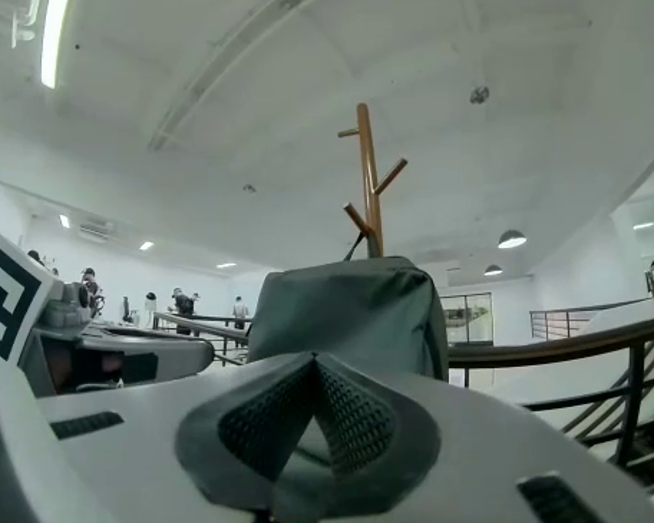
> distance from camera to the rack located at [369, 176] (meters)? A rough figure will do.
Its depth is about 0.48 meters.
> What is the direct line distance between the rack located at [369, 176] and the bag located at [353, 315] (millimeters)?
I get 337 millimeters.
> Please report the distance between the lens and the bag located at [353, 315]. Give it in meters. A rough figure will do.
It's about 0.29 meters away.
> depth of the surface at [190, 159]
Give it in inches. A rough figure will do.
The surface at [190, 159] sits about 128 inches away.
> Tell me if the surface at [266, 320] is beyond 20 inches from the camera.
no
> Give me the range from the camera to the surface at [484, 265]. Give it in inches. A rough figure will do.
The depth is 253 inches.
